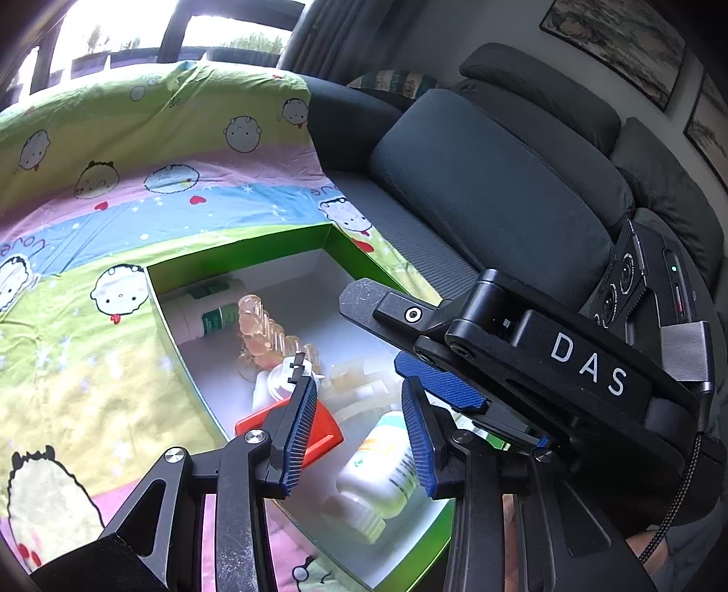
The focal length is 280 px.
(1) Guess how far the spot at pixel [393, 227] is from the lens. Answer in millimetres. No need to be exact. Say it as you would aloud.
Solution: five hundred fifty-nine millimetres
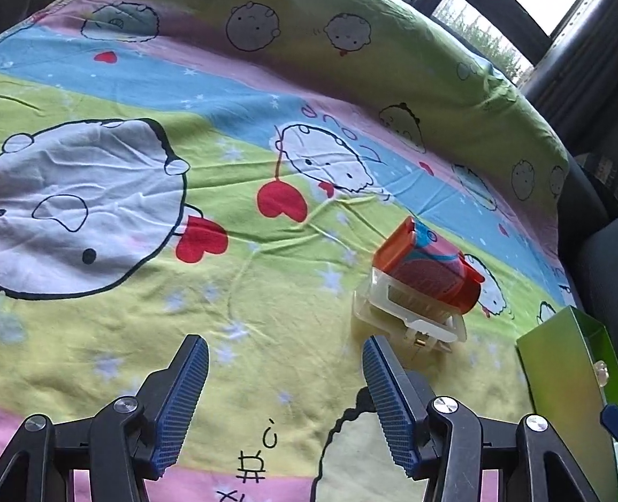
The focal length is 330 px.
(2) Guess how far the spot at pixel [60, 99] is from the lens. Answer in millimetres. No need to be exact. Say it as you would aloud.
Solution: one hundred ninety-two millimetres
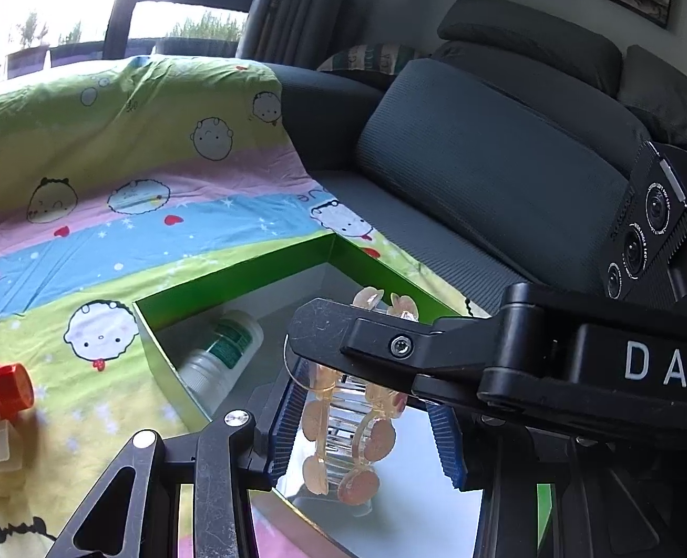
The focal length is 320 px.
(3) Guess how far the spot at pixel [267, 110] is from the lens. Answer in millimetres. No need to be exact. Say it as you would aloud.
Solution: five hundred sixty-six millimetres
